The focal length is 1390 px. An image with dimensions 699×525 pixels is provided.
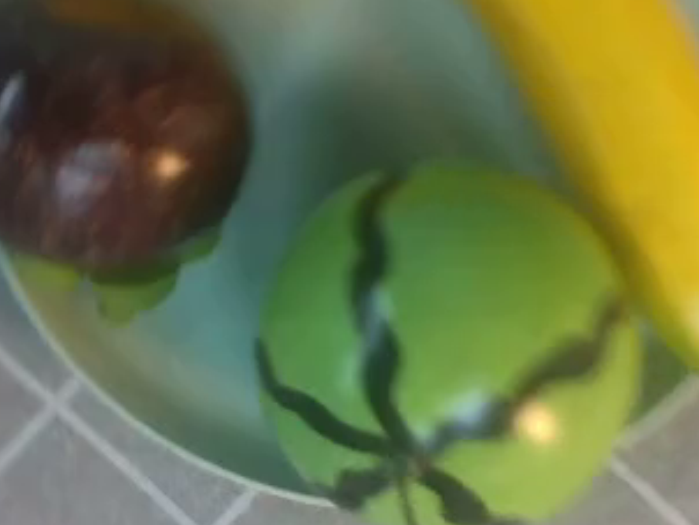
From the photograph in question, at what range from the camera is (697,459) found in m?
0.298

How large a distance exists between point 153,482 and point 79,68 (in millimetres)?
88

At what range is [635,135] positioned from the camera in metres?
0.263

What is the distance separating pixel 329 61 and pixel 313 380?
0.257 feet

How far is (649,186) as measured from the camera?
26.3 cm

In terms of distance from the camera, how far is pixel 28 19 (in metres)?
0.253

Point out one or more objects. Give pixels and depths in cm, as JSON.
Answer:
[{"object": "banana", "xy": [575, 19], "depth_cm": 26.5}, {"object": "red fruit", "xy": [91, 130], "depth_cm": 24.4}, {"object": "striped fruit", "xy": [447, 350], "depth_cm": 23.2}]

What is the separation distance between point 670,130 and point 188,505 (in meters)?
0.120

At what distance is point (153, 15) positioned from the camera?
10.27 inches

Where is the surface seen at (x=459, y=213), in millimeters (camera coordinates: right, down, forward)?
(19, -8, 242)

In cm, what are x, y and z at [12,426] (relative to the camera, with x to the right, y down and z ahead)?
(-6.9, 3.4, 28.0)

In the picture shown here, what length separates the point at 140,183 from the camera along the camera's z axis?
0.248m

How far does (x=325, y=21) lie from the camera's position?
0.290 metres

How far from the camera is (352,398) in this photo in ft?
0.780

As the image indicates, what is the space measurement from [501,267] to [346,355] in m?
0.030
